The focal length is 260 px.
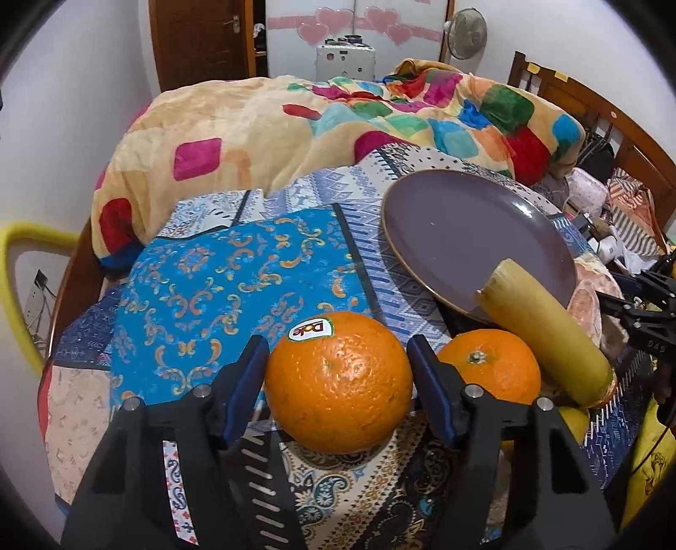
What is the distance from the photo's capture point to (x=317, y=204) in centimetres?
34.4

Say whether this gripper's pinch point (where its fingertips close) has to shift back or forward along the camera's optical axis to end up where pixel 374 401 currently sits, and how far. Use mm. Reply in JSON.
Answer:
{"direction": "back", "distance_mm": 45}

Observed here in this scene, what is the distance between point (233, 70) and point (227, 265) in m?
2.466

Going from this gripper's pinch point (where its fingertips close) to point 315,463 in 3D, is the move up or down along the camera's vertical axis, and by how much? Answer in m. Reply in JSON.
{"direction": "down", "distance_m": 0.065}

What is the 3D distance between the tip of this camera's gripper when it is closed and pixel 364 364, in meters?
0.040

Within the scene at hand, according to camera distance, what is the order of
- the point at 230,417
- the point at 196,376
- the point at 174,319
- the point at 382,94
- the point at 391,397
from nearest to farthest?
the point at 230,417
the point at 391,397
the point at 196,376
the point at 174,319
the point at 382,94

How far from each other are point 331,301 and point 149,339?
14.1 centimetres

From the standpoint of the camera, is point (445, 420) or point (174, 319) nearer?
point (445, 420)

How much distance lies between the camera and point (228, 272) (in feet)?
0.613

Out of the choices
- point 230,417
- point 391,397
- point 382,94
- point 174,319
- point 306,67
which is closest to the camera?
point 230,417

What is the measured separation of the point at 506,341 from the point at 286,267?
15.4 cm

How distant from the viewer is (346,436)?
3.22 inches

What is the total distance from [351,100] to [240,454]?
0.782m

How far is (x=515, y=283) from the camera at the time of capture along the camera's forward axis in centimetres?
11.4

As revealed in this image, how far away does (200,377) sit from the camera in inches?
5.40

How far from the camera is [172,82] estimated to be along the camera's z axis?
1.526 metres

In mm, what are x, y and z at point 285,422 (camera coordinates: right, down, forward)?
(-21, 59, 89)

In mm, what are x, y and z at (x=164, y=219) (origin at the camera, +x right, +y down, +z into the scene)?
(-306, -93, 373)

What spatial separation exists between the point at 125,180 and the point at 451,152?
0.661 m

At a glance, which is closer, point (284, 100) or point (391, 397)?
point (391, 397)

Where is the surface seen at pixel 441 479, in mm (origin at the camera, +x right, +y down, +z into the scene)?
(56, 112, 100)

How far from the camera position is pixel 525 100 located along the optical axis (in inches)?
17.15

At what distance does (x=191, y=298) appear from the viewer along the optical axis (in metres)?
0.172

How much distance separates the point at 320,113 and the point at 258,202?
312 mm

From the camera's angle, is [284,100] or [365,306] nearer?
[365,306]

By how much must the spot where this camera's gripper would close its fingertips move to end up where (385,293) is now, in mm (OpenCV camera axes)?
(32, -21, 48)

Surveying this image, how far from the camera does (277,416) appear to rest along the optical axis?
93 millimetres
